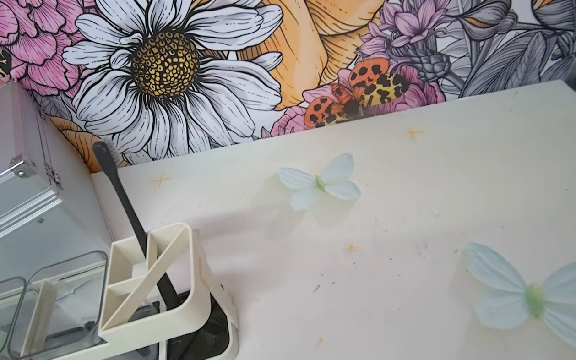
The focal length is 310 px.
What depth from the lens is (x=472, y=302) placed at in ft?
0.951

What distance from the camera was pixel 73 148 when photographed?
1.622 ft

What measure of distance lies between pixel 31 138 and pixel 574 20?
68.3cm

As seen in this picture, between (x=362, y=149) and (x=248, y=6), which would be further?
(x=362, y=149)

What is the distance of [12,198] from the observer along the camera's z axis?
0.276 meters

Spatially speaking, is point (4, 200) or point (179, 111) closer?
point (4, 200)

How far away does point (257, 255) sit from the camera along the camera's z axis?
1.168ft

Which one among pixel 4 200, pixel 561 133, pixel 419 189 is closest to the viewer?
pixel 4 200

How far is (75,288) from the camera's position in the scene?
242 millimetres

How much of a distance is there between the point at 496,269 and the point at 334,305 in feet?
0.522

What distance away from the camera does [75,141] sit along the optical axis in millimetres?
503

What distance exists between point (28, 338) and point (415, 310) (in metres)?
0.337

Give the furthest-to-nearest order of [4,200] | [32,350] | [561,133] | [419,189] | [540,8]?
[540,8] > [561,133] > [419,189] > [4,200] > [32,350]

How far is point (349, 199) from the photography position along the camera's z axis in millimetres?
396

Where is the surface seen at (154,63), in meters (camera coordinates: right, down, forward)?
(-0.188, -0.148, 0.439)

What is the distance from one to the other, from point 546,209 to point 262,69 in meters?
0.371

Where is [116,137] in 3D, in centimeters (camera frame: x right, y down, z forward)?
(-29.1, -6.4, 50.8)

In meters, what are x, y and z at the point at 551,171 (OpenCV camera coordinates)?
(0.294, -0.005, 0.382)

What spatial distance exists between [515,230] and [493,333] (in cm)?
11.4

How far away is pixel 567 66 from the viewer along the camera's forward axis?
1.680 ft

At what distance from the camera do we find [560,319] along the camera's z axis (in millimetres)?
272

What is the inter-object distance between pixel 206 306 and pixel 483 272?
0.874 ft
